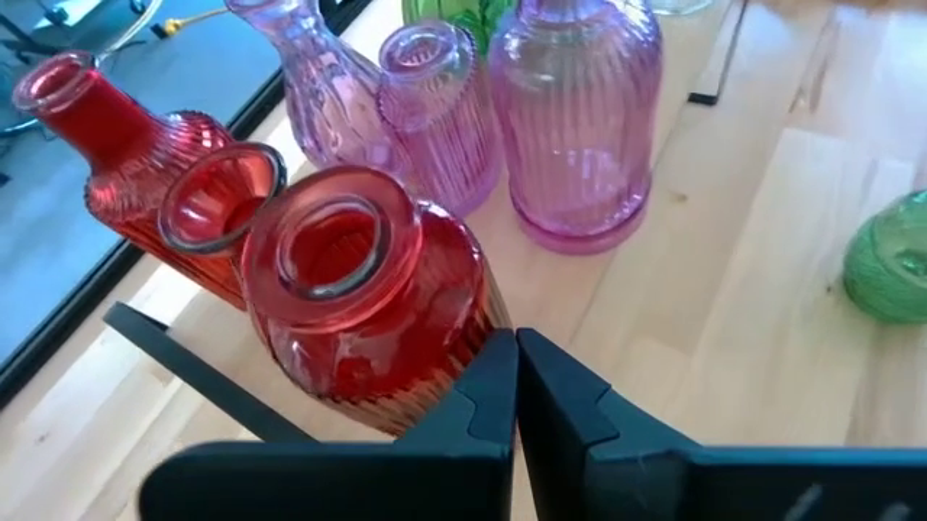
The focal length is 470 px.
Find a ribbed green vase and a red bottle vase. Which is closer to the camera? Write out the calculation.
Ribbed green vase: at (887, 252), depth: about 27.4 cm
Red bottle vase: at (371, 291), depth: about 9.7 cm
Depths: 9.7 < 27.4
Closer: red bottle vase
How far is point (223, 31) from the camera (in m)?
2.44
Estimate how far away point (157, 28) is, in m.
2.61
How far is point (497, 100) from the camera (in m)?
0.17
